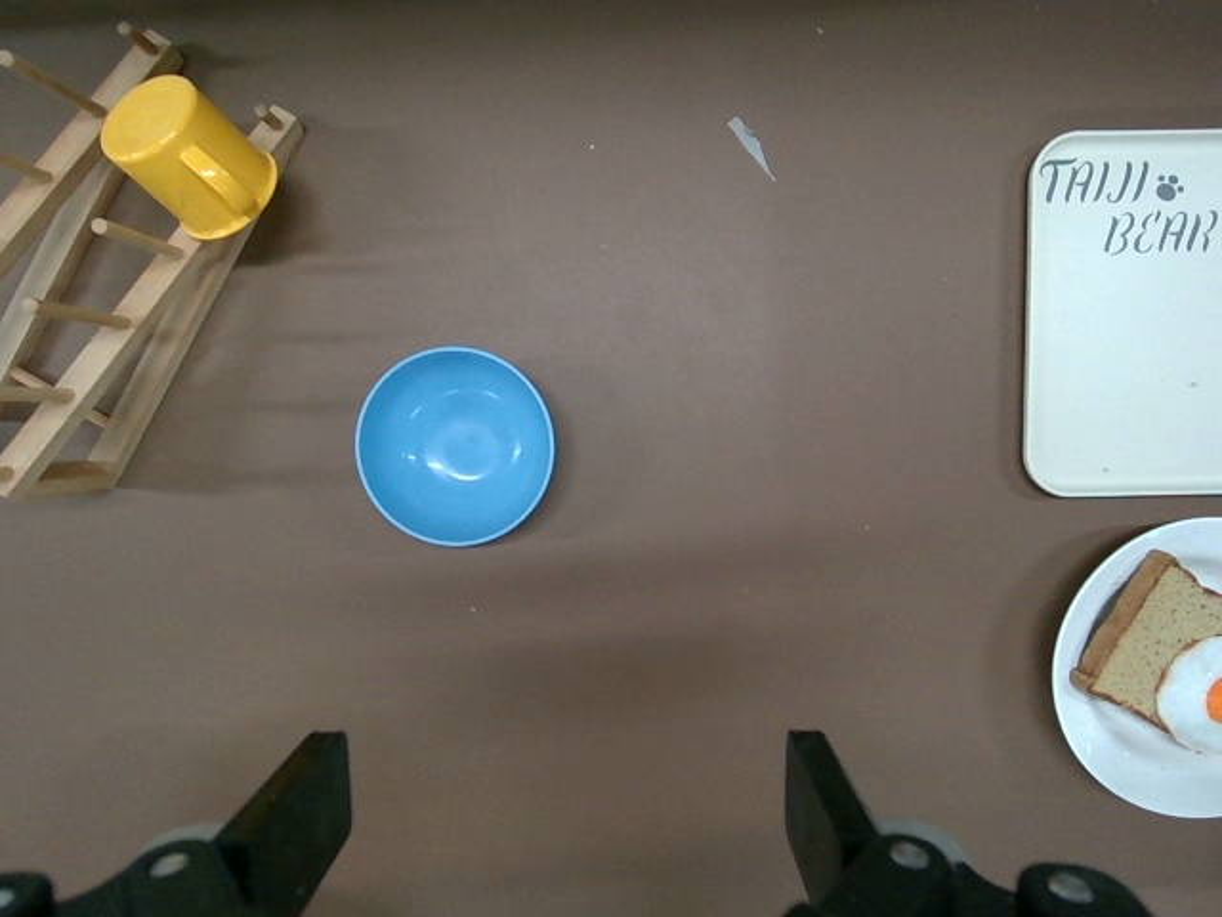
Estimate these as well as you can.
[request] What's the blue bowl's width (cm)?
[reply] About 14 centimetres
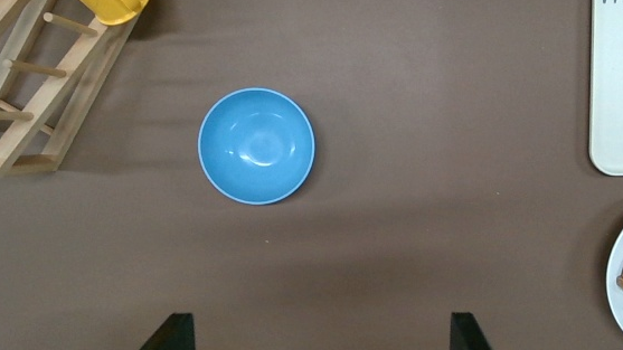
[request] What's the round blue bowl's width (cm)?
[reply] About 13 centimetres
